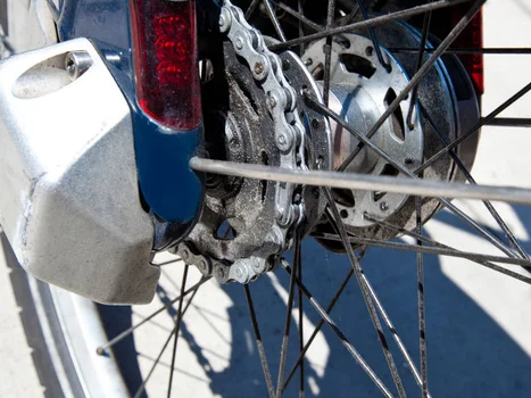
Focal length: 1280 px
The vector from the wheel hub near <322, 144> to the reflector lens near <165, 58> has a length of 2.7 inches.
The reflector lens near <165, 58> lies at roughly 16.2 inches from the camera.
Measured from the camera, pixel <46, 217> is 15.7 inches away.
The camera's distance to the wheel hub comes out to 17.7 inches.
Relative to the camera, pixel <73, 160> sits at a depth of 15.5 inches.
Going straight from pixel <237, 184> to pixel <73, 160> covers 3.1 inches.
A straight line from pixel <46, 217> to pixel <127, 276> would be 1.6 inches long.
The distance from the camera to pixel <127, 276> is 16.7 inches.
